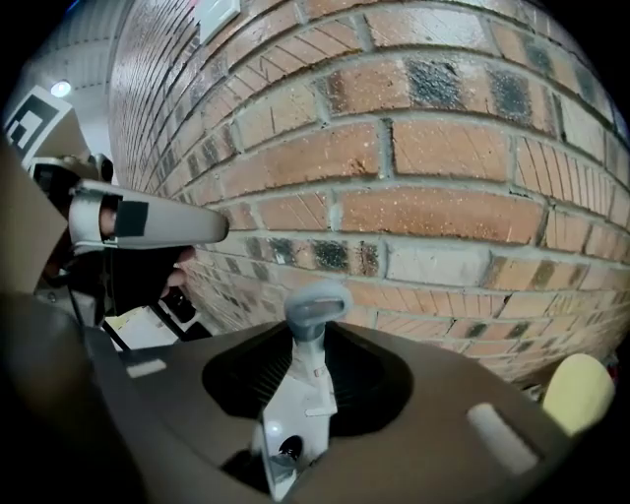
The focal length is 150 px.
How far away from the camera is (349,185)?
140 millimetres

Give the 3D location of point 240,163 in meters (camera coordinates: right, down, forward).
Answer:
(-0.104, -0.121, 0.180)

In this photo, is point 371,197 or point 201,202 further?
point 201,202

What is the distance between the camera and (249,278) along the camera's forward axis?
0.329 meters

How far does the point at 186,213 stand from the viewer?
76mm

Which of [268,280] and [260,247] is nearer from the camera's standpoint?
[260,247]

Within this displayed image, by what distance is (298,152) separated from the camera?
0.467 feet

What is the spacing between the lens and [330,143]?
126mm

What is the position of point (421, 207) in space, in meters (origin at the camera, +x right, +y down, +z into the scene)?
(0.101, -0.040, 0.120)

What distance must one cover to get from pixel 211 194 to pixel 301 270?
0.734 ft

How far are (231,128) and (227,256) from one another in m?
0.268

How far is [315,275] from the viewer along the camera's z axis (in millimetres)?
226

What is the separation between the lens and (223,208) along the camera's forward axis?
0.244m

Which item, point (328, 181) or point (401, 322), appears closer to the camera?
point (328, 181)

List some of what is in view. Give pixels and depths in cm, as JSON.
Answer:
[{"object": "brick wall", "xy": [433, 207], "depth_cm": 11.5}]

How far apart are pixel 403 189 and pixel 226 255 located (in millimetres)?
364

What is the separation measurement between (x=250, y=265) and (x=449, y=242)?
327mm

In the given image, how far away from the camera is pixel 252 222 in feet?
0.754
